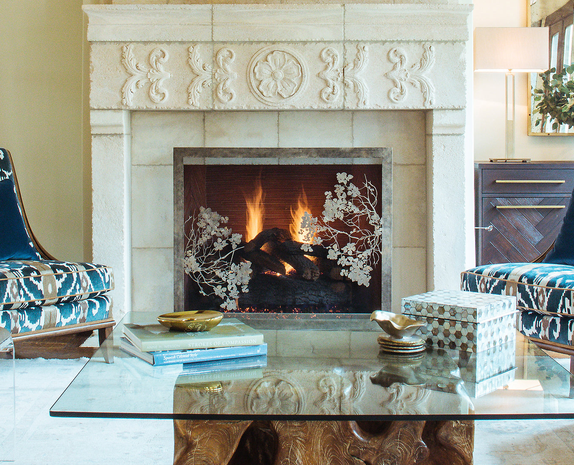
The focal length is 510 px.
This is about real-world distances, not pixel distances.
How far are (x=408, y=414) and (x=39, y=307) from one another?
5.59ft

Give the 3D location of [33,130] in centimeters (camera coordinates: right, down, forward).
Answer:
(-156, -63, 314)

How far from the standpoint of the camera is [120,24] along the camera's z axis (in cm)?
256

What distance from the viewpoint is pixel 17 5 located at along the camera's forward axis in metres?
3.12

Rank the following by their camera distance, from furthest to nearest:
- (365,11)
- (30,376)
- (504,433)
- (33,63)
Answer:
(33,63) → (365,11) → (30,376) → (504,433)

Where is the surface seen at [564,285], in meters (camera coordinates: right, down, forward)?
(0.90, 0.17, 1.64)

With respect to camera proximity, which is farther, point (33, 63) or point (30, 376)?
point (33, 63)

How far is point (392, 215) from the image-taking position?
8.84 feet

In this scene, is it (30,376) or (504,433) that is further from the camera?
(30,376)

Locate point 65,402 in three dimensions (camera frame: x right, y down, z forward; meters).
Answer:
(-0.34, 0.26, 0.78)

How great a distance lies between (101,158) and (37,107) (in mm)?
868

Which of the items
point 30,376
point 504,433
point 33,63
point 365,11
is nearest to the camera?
point 504,433

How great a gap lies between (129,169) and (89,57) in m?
0.79

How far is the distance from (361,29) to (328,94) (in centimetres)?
36

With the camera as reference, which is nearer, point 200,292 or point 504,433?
point 504,433

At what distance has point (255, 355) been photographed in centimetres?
103

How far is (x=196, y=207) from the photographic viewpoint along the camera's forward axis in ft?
8.92

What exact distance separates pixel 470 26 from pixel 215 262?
6.12ft

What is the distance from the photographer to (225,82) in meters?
2.57

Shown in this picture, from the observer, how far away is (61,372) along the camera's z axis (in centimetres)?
207

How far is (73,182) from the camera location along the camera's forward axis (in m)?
3.14

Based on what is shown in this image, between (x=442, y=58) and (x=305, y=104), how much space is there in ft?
2.39

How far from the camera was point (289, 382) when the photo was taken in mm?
887
